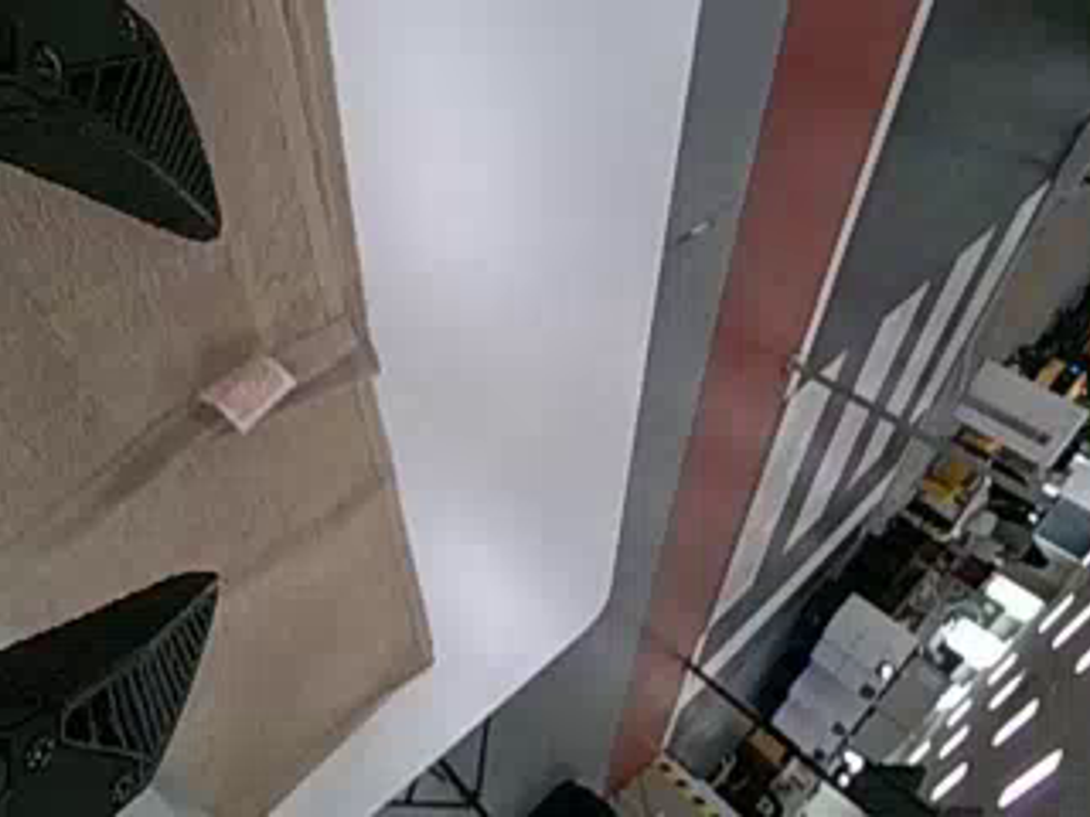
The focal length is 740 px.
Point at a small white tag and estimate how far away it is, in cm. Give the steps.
Position in the image: (250, 393)
Endpoints: (223, 414), (276, 361)
Size in the image = √((276 - 223)² + (414 - 361)²) = 75 px
True size ≈ 3.0 cm
Distance = focal length × true size / size in the image = 740 × 3.0 / 75 = 29.6 cm
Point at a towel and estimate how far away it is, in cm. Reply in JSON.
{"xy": [32, 355], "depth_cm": 24.0}
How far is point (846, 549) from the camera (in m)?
7.43
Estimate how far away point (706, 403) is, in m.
3.04
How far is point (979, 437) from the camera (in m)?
7.42
